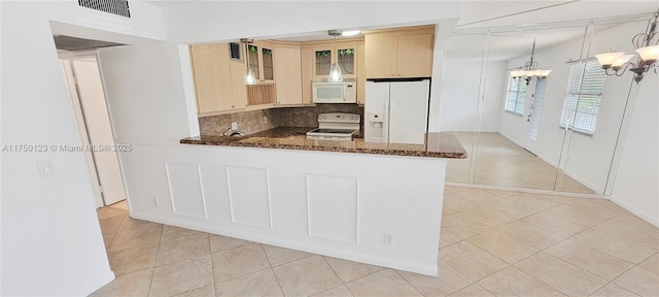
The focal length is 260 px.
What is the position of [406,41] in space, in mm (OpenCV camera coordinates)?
(988, -1373, 3389)

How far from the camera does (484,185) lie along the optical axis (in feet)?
13.8

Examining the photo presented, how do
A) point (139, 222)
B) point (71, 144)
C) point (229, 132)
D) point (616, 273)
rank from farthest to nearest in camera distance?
point (229, 132) → point (139, 222) → point (616, 273) → point (71, 144)

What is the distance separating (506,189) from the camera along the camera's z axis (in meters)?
4.06

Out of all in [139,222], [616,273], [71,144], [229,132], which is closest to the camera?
[71,144]

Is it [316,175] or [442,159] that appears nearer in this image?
[442,159]

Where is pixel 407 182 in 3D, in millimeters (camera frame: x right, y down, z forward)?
(597, 257, 2021)

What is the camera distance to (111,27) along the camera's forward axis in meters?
2.04

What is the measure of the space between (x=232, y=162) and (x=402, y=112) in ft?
7.08

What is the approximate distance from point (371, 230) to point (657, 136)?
3472mm

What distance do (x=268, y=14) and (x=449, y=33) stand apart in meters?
1.57

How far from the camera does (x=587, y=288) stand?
2.01m

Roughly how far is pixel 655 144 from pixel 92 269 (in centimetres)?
564

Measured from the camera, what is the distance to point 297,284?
2086mm

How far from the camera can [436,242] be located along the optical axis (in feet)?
6.85

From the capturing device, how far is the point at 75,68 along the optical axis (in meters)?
3.27

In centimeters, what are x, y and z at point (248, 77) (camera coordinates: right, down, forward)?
(-93, -81, 303)

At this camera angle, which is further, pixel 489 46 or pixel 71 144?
pixel 489 46

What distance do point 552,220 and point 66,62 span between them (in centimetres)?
612

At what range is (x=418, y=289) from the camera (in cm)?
201

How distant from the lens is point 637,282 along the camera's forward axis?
81.6 inches

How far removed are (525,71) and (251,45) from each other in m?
4.74
